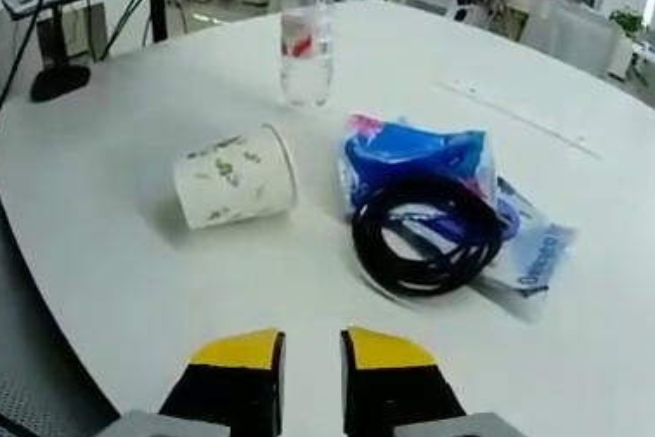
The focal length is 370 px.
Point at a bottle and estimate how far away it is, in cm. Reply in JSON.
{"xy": [307, 19], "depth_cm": 35.9}
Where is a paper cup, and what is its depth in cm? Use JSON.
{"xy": [241, 177], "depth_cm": 24.8}
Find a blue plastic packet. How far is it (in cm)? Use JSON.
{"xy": [383, 151], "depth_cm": 30.2}
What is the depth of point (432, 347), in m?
0.202
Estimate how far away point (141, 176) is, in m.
0.316
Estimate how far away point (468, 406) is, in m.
0.166
